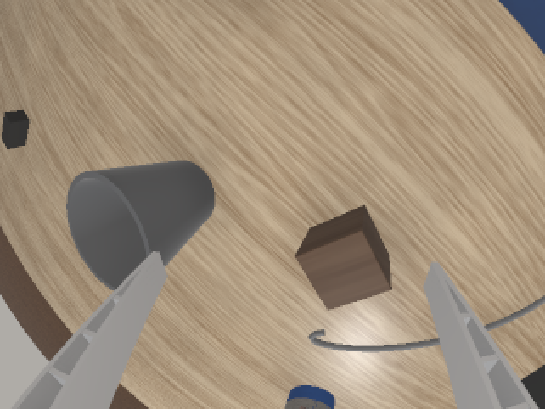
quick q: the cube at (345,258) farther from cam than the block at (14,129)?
No.
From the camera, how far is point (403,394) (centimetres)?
I'd estimate 20.9 cm.
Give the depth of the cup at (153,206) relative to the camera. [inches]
I'd say 5.3 in.
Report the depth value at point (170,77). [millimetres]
Close to 182 mm.
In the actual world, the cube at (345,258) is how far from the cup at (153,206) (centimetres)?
Close to 9.5 cm.
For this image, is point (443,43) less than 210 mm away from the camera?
Yes.
